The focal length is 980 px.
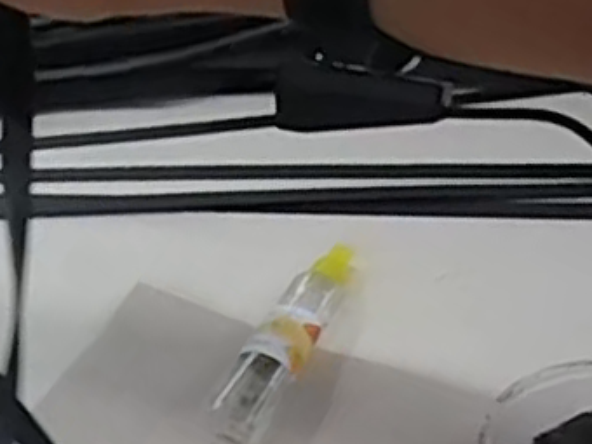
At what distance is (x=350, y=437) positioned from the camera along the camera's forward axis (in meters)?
0.521

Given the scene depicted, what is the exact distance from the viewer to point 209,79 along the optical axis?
84.0 centimetres

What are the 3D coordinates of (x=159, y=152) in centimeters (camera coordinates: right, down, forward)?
(-10.8, -5.4, 77.9)

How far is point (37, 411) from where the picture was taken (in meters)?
0.537

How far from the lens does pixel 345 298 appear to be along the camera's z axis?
61.8 cm

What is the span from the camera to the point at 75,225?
70.8cm

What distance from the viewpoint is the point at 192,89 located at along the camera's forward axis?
843 mm

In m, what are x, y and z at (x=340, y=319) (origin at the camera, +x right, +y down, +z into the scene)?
(0.027, 0.061, 0.612)

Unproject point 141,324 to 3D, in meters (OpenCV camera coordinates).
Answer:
(-0.095, 0.063, 0.601)

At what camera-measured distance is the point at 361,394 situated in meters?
0.542

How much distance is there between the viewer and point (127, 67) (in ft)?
2.771

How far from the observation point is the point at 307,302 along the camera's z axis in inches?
23.83
